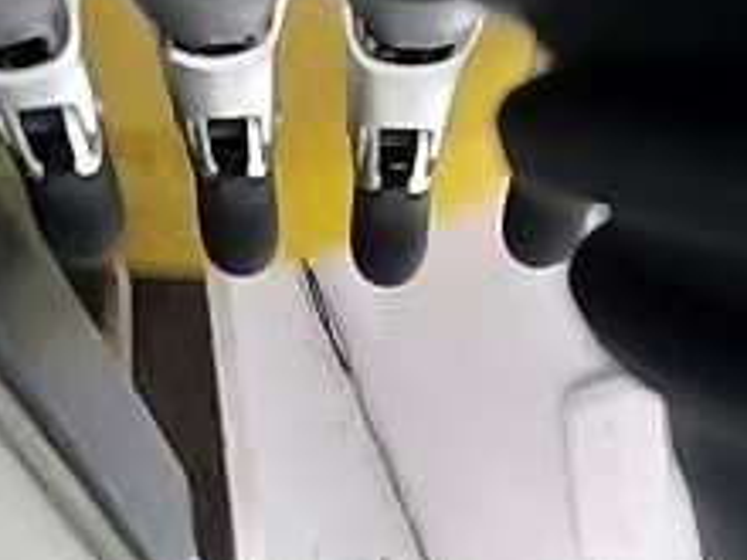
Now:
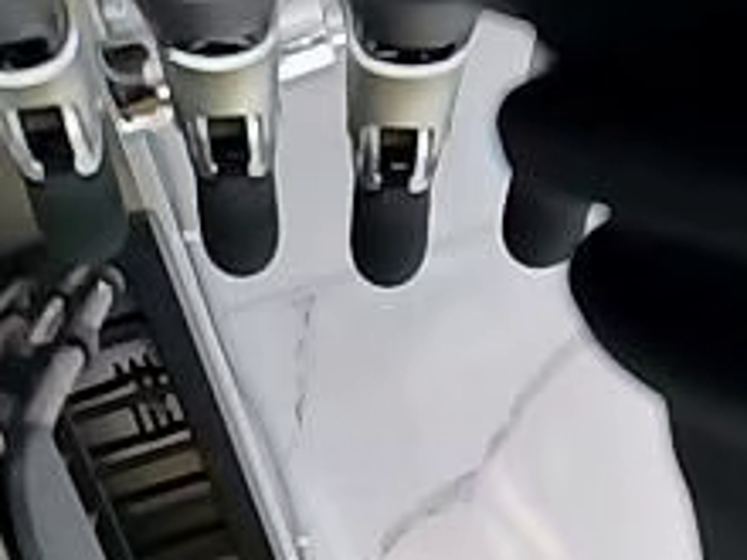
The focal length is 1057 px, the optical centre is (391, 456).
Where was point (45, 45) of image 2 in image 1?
on the gripper
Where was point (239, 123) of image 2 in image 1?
on the gripper
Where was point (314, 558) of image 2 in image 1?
out of view
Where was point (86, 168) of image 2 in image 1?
on the gripper
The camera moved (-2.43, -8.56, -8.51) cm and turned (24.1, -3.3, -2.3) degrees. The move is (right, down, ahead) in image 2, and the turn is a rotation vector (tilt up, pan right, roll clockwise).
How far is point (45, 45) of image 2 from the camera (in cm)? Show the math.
Same point in image 1: it moves with the camera, so can't triangulate
Depth by eye ≈ 12.2 cm
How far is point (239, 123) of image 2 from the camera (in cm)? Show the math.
Same point in image 1: it moves with the camera, so can't triangulate
Depth by eye ≈ 14.3 cm
